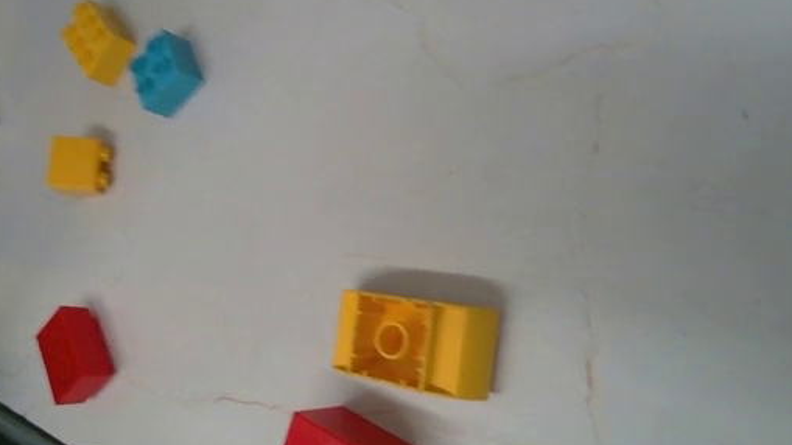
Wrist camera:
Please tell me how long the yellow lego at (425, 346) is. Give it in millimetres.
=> About 57 mm, I think.
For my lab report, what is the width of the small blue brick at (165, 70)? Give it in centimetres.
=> Roughly 4.0 cm.
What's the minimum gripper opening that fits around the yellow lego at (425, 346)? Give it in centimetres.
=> I'd estimate 3.1 cm.
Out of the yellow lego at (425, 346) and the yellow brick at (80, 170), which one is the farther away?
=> The yellow brick.
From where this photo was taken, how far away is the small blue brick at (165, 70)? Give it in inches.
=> 12.8 in or so.
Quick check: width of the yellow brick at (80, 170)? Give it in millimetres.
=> About 36 mm across.
